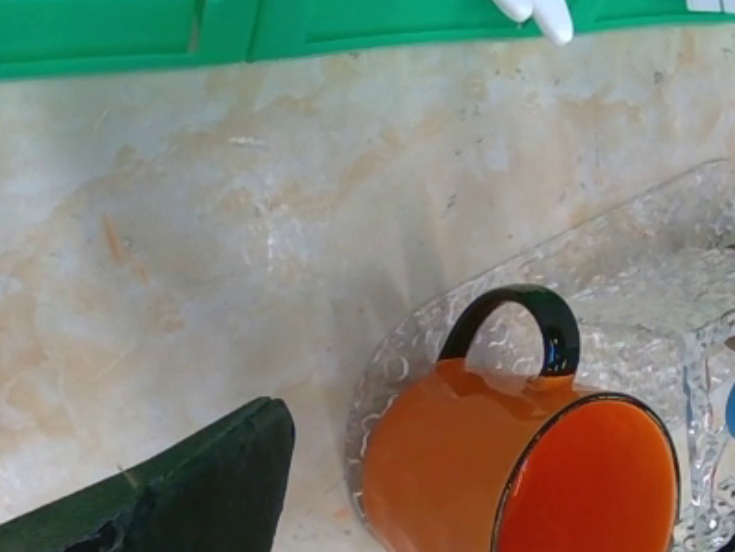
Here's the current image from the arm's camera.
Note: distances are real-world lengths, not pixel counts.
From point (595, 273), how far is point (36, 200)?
That's roughly 23 cm.

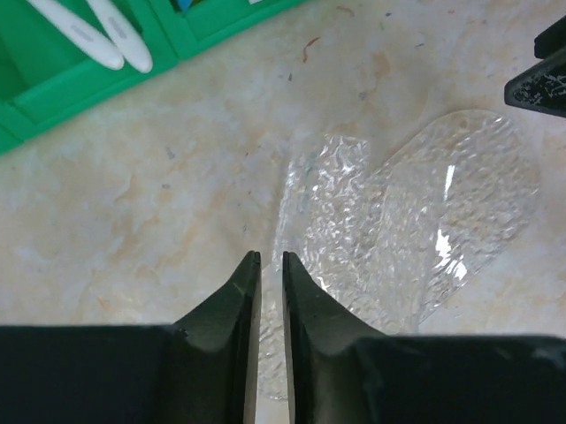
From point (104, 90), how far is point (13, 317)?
That's roughly 19 cm.

